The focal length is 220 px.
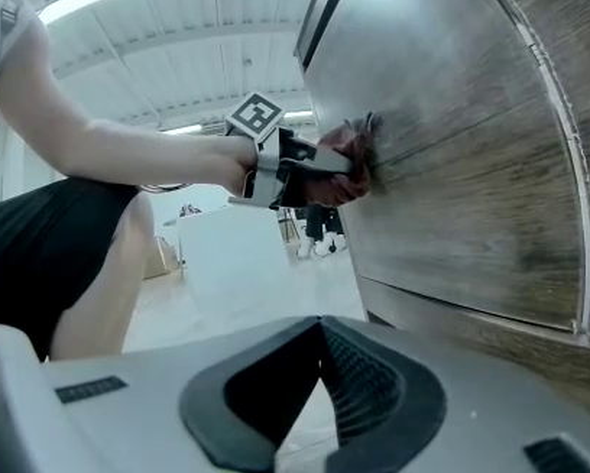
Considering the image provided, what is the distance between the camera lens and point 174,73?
256.7 cm

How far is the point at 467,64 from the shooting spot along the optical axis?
0.376 feet

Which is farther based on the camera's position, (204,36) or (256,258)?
(204,36)

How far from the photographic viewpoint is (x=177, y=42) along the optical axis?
1.877 m

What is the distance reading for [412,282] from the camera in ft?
0.911

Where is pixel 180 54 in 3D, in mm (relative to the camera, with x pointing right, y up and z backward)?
(-1648, 2392, -2243)

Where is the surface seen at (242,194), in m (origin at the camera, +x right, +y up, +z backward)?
(-0.075, 0.058, -0.304)

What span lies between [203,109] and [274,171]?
429.3cm

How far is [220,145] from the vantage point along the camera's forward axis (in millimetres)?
272

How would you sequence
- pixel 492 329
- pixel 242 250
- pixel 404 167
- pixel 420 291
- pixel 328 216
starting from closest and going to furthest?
pixel 492 329 < pixel 404 167 < pixel 420 291 < pixel 242 250 < pixel 328 216

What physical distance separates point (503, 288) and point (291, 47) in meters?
3.788

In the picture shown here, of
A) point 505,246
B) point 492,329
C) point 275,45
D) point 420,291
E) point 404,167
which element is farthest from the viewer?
point 275,45

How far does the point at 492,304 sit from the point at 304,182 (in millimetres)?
288

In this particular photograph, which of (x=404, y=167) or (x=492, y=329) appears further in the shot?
(x=404, y=167)

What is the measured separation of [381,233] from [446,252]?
123 millimetres

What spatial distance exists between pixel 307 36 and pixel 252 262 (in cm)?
147.1

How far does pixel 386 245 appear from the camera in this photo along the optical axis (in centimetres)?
31.6

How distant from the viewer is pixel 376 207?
317 mm

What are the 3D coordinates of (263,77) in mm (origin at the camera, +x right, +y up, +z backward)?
(-612, 2734, -3235)

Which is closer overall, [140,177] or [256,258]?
[140,177]

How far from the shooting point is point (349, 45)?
248 millimetres

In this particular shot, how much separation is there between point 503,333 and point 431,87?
25.6 centimetres

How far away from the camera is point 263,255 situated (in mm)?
1656
